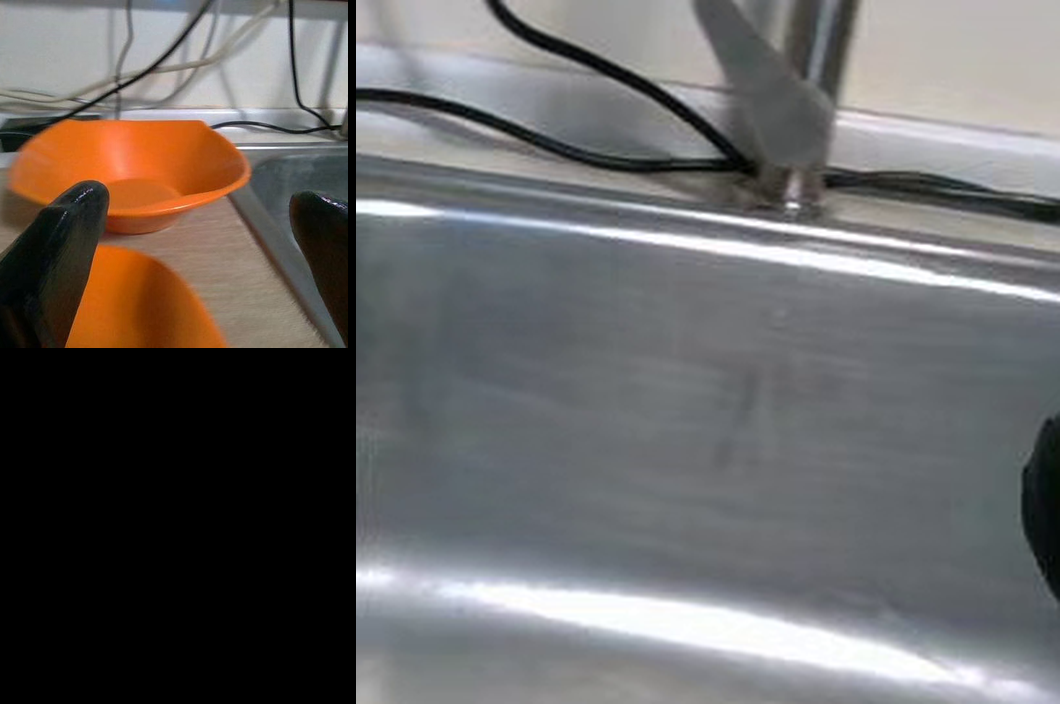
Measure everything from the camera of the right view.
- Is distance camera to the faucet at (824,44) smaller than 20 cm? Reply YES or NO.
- NO
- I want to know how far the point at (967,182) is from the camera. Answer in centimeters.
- 48.5 cm
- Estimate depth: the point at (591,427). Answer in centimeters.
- 41.6 cm
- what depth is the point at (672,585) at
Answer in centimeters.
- 44.1 cm
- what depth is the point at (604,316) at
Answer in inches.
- 15.8 in
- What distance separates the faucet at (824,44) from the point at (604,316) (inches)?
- 5.3 in
